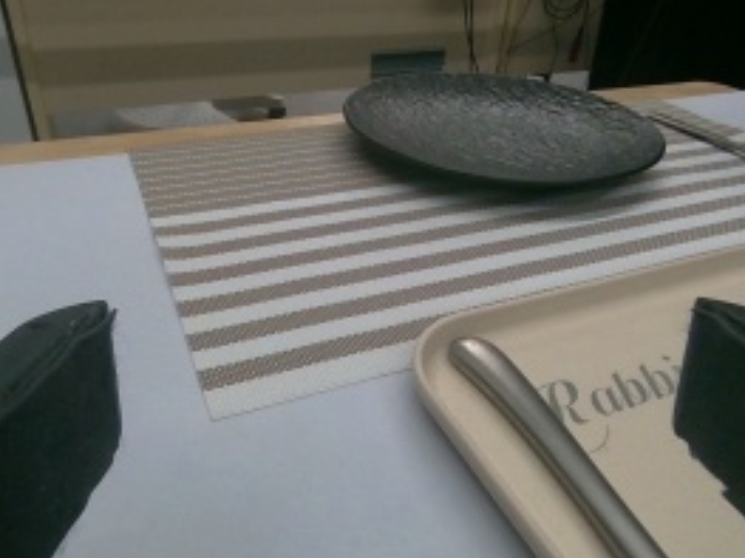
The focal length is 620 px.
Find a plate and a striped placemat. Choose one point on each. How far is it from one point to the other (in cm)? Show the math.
Plate: pixel (494, 126), depth ≈ 42.8 cm
Striped placemat: pixel (327, 247), depth ≈ 30.2 cm
Offset across the image ≈ 14.9 cm
Depth offset = 42.8 - 30.2 = 12.6 cm
Distance = sqrt(offset across the image^2 + depth offset^2) = sqrt(14.9^2 + 12.6^2) = 19.5 cm
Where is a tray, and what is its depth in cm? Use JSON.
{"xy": [593, 338], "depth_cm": 24.5}
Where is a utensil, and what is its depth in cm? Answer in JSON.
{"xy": [480, 361], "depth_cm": 22.2}
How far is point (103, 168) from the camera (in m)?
0.371
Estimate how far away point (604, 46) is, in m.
1.443
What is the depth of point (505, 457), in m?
0.193
